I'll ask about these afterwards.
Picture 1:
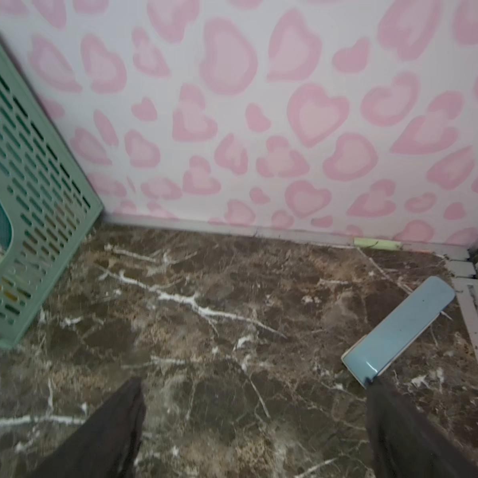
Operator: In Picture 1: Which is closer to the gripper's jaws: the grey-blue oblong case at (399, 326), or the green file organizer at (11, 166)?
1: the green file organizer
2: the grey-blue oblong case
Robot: 2: the grey-blue oblong case
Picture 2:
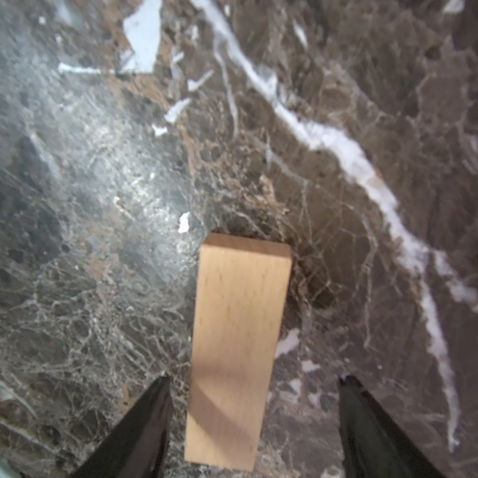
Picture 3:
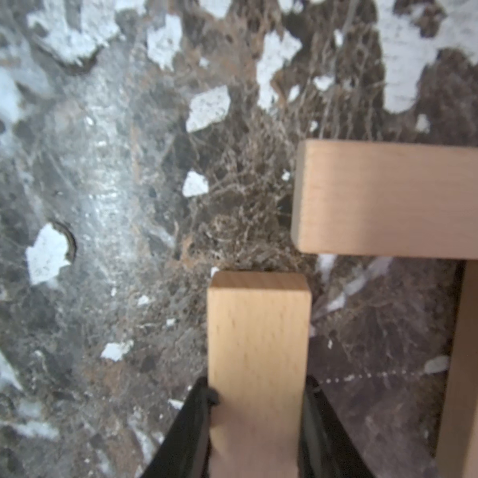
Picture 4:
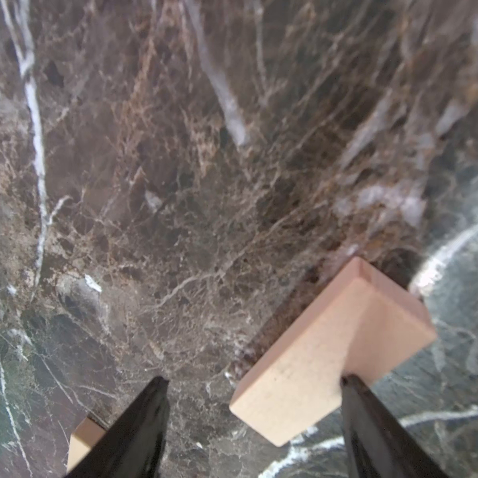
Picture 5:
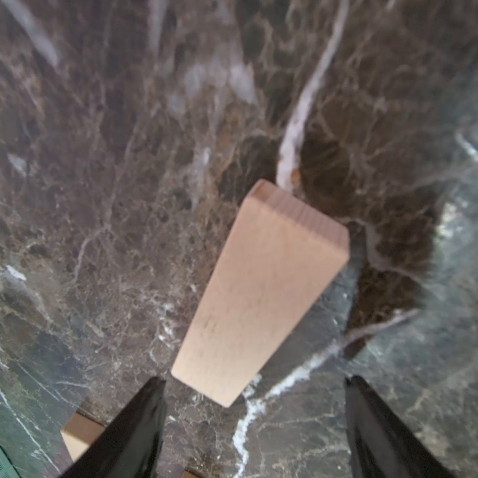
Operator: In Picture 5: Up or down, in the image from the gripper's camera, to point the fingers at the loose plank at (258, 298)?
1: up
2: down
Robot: 1: up
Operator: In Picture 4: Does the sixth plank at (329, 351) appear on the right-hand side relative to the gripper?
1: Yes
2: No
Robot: 1: Yes
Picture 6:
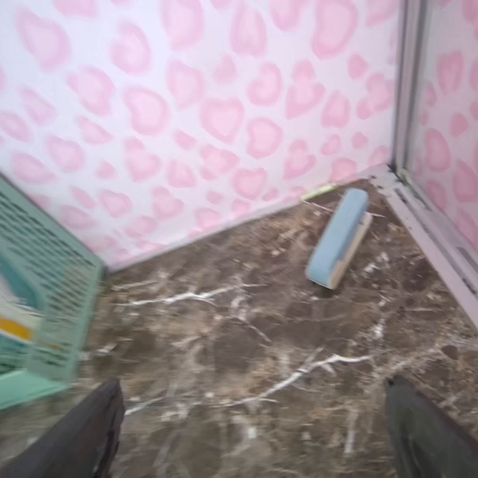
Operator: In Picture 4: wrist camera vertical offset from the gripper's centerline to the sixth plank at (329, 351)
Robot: 1.5 centimetres up
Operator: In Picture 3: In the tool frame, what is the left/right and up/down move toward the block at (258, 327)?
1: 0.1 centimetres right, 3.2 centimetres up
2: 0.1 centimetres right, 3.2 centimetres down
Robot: 1: 0.1 centimetres right, 3.2 centimetres up
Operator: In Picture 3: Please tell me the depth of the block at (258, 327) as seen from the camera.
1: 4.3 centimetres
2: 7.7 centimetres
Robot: 2: 7.7 centimetres
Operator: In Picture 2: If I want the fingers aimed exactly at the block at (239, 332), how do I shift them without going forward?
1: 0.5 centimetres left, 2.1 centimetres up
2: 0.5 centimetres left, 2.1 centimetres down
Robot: 1: 0.5 centimetres left, 2.1 centimetres up
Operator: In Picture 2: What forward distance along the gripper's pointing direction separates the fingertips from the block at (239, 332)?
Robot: 0.6 centimetres
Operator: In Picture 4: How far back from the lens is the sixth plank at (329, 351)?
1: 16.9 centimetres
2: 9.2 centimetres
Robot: 2: 9.2 centimetres
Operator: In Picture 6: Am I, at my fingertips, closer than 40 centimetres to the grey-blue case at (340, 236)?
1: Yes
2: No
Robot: 1: Yes
